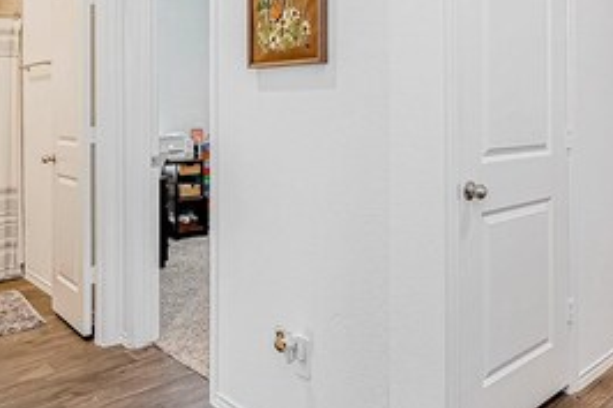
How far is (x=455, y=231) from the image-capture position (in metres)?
1.88

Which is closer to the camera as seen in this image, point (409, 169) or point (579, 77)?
point (409, 169)

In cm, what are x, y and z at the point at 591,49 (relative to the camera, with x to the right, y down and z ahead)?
(123, -67, 242)

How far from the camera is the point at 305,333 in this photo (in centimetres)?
208

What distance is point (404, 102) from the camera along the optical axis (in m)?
1.70

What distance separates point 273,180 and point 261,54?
1.43 ft

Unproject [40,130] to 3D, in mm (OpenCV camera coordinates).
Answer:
(-1597, -492, 4020)

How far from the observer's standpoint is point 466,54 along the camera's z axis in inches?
73.6

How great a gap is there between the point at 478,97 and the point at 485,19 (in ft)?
0.89

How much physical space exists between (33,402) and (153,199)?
0.95 m

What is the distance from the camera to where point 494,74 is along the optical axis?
1.98 meters

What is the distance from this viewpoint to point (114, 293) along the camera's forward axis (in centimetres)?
325

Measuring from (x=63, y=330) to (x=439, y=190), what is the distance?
8.07ft

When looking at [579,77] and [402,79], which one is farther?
[579,77]

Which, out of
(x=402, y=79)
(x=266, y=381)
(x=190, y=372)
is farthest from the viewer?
(x=190, y=372)

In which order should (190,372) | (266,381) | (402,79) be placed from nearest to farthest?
(402,79) → (266,381) → (190,372)

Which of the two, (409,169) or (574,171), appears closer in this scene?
(409,169)

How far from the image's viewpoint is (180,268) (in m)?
4.78

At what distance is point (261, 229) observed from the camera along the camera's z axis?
2.23 meters

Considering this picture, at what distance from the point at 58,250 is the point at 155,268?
73 cm

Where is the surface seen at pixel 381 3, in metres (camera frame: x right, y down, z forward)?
(0.21, -0.57, 1.65)

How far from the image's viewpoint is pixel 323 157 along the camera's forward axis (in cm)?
192

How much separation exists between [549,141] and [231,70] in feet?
4.09
